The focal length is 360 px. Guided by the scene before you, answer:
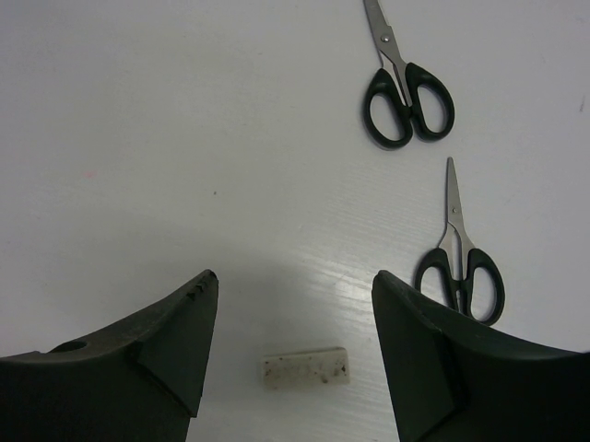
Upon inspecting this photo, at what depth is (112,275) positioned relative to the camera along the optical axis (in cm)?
23.9

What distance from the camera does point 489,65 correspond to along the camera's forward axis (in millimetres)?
270

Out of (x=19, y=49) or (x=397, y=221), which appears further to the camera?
(x=19, y=49)

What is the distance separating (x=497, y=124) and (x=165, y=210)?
0.800ft

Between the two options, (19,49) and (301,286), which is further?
(19,49)

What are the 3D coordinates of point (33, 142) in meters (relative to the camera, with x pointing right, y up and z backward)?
(-0.189, 0.058, -0.255)

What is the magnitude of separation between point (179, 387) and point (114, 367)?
0.039 meters

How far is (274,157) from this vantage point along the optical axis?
0.254 m

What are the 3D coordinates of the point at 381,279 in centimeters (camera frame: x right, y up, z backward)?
(3.0, -2.1, -13.5)

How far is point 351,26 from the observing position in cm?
27.4

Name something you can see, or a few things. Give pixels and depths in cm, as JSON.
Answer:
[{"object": "white eraser", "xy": [305, 366], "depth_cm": 22.0}]

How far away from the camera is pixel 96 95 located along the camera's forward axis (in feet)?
0.858

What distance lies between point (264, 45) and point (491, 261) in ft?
0.733

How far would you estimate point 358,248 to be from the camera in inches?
9.59

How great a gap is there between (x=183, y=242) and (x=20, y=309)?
0.372 feet

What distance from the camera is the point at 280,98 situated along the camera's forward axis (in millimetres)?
263

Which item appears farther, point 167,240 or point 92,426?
point 167,240

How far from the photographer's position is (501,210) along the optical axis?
0.819 feet
